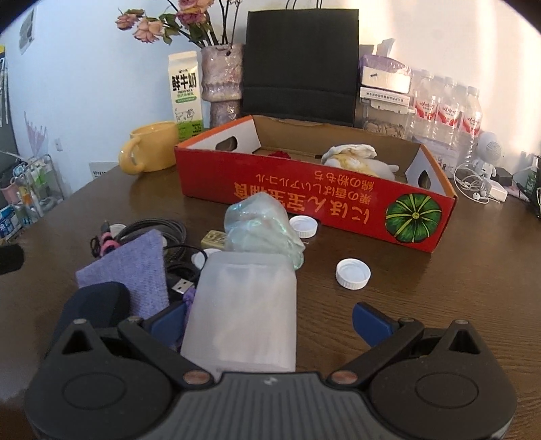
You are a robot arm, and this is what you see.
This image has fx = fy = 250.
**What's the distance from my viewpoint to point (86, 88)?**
74.8 cm

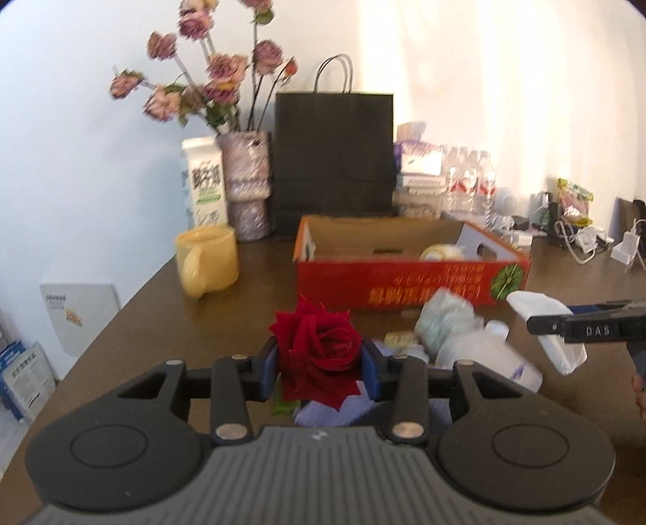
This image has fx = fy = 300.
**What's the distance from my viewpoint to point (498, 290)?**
36.5 cm

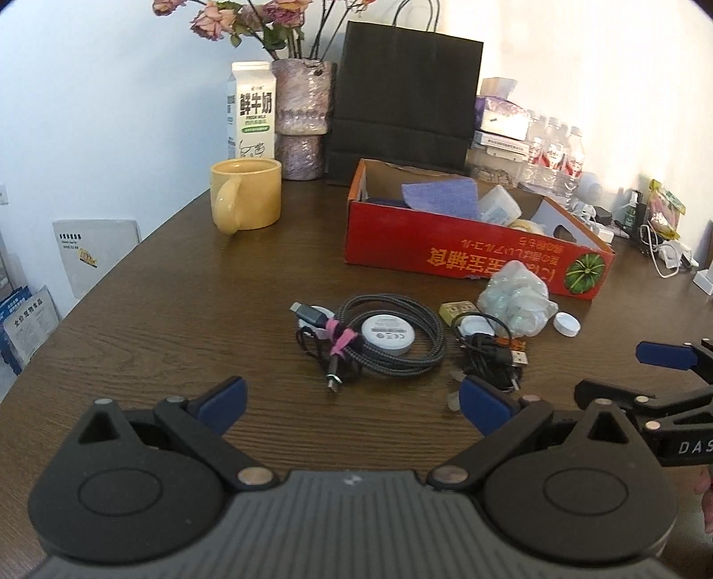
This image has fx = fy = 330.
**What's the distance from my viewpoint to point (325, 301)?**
29.8 cm

